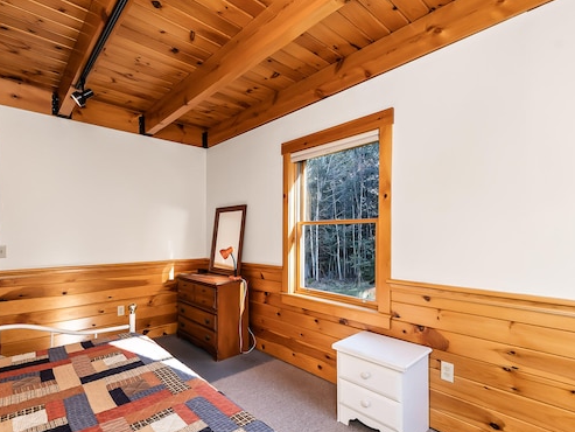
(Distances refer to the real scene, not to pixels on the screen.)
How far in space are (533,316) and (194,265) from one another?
3.35 metres

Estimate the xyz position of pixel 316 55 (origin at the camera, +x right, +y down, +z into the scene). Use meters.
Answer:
(0.22, -1.28, 2.58)

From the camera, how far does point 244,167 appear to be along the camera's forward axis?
11.8 feet

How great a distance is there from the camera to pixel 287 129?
3.14m

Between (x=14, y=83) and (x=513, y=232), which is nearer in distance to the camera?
(x=513, y=232)

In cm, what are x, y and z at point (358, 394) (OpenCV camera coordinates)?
(45, 115, 200)

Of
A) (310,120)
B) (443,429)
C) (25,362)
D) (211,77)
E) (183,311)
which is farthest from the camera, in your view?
(183,311)

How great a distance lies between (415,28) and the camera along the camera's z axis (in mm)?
2233

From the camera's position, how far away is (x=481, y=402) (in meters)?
1.87

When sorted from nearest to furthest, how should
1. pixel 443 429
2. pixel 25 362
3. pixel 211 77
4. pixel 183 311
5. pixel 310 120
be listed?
pixel 25 362 < pixel 443 429 < pixel 211 77 < pixel 310 120 < pixel 183 311

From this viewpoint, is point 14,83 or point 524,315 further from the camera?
point 14,83

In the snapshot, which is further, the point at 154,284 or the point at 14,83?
the point at 154,284

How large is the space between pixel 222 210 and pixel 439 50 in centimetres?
264

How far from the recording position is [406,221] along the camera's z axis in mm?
2254

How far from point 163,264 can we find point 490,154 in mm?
3313

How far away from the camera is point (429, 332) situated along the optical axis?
2090 millimetres

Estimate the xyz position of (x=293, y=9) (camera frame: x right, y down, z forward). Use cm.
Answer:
(2, -115, 180)

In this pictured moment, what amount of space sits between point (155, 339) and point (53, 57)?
2.92 metres

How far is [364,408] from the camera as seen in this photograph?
6.44ft

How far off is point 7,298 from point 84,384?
6.33 feet

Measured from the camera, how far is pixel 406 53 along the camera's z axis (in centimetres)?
228

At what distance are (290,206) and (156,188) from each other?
1.71 metres

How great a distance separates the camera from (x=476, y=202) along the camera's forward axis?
6.44 feet
